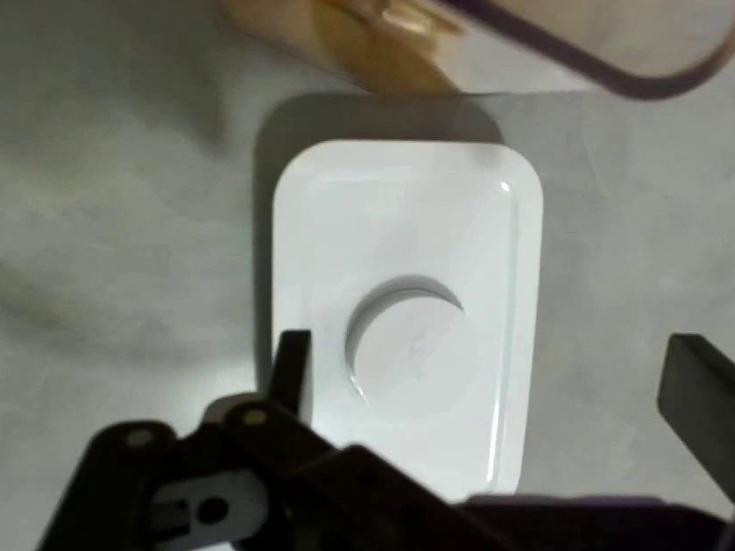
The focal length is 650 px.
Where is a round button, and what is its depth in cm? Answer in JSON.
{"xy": [412, 334], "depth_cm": 25.0}
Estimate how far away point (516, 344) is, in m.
0.279
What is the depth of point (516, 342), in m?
0.279
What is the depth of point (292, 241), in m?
0.246
